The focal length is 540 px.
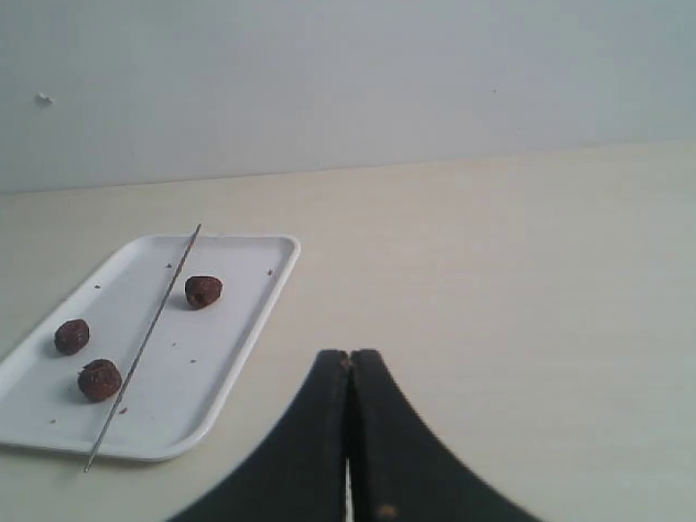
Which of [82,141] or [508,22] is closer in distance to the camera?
[508,22]

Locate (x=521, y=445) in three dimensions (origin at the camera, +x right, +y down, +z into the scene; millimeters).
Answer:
(101, 107, 323)

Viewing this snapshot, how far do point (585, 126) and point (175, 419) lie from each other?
0.539 metres

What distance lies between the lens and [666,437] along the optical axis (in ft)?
1.038

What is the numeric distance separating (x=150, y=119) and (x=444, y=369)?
0.496 m

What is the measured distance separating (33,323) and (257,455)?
0.477 metres

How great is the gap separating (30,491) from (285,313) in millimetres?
205

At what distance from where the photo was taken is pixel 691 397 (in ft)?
1.107

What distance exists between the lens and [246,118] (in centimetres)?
66.0

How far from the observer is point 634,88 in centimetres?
60.2

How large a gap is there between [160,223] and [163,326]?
0.662 feet

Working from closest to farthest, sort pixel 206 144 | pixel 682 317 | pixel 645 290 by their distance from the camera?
pixel 682 317 < pixel 645 290 < pixel 206 144

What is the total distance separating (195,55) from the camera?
2.025ft

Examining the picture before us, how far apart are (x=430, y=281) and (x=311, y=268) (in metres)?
0.111

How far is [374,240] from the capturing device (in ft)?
1.744

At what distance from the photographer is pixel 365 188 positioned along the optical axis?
63.0cm

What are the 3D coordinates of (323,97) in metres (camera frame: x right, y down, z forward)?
(-0.029, -0.194, 0.636)

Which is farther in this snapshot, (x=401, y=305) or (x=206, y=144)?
(x=206, y=144)

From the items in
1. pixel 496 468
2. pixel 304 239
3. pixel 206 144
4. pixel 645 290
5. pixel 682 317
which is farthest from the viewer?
pixel 206 144

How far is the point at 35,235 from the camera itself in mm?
625

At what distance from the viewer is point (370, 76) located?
24.24 inches

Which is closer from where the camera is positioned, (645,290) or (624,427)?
(624,427)

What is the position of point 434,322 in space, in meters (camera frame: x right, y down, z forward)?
(0.067, 0.047, 0.421)
